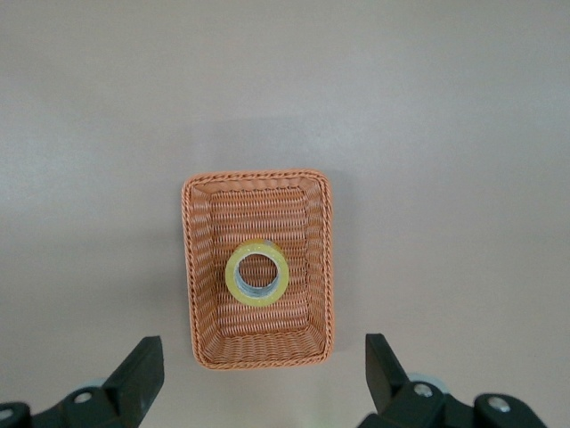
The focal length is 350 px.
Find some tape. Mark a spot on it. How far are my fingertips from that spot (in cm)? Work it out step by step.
Where the fingertips would meet: at (264, 341), depth ~ 16.4 cm
Tape: at (254, 296), depth ~ 60.7 cm
Ahead = object depth - fingertip depth = 60.7 - 16.4 = 44.3 cm
Right of the fingertips ~ -4.7 cm
Down from the fingertips ~ 8.3 cm
Total distance = sqrt(ahead**2 + right**2 + down**2) = sqrt(44.3**2 + (-4.7)**2 + 8.3**2) = 45.3 cm
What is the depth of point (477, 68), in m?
0.603
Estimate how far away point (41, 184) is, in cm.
60.5
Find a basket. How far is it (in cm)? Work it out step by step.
Position in the image: (281, 207)
Opposite edges: (255, 172), (263, 367)
Span in the image = sqrt((263 - 255)**2 + (367 - 172)**2) = 195 px
Real span ~ 34.1 cm
Depth = focal length * real span / span in the image = 350 * 34.1 / 195 = 61.2 cm
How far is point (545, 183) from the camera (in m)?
0.632
